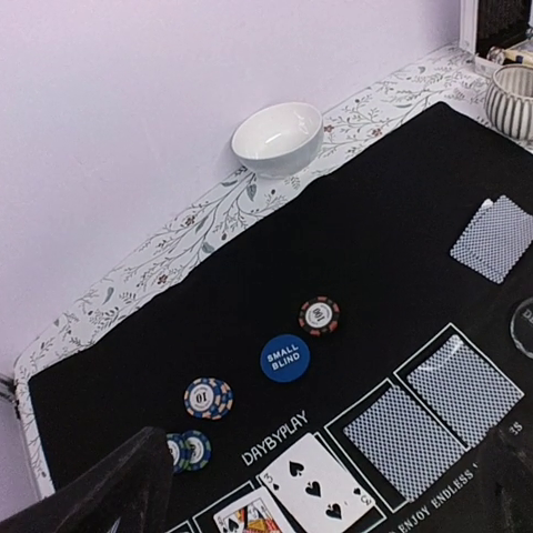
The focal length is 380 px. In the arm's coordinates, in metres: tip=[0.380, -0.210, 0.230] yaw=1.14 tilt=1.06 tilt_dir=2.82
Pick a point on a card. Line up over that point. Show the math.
Card: at (305, 478)
Spot straight below the gripper: (380, 477)
Gap right in the image ~ -0.061 m
Gap up in the image ~ 0.002 m
Image right, in the arm's axes = (cos(yaw), sin(yaw)) = (cos(1.14), sin(1.14)) = (0.418, 0.909)
Image up, in the arm's axes = (-sin(yaw), cos(yaw)) = (-0.909, 0.418)
Move = gap right * image right + gap up * image up = -0.061 * (0.418, 0.909) + 0.002 * (-0.909, 0.418) = (-0.027, -0.055) m
New position = tip + move = (0.380, -0.210) + (-0.027, -0.055) = (0.353, -0.265) m
Length of the move = sqrt((-0.027)**2 + (-0.055)**2) = 0.061 m
Lined up before the move (within 0.02 m)? 0.061 >= 0.02, so no
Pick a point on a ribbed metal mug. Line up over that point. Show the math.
Ribbed metal mug: at (530, 99)
Spot straight below the gripper: (380, 477)
Gap right in the image ~ 0.220 m
Gap up in the image ~ 0.360 m
Image right, in the arm's axes = (cos(yaw), sin(yaw)) = (cos(1.14), sin(1.14)) = (0.418, 0.909)
Image up, in the arm's axes = (-sin(yaw), cos(yaw)) = (-0.909, 0.418)
Move = gap right * image right + gap up * image up = 0.220 * (0.418, 0.909) + 0.360 * (-0.909, 0.418) = (-0.235, 0.350) m
New position = tip + move = (0.380, -0.210) + (-0.235, 0.350) = (0.145, 0.140) m
Length of the move = sqrt((-0.235)**2 + 0.350**2) = 0.422 m
Lined up before the move (within 0.02 m)? 0.422 >= 0.02, so no
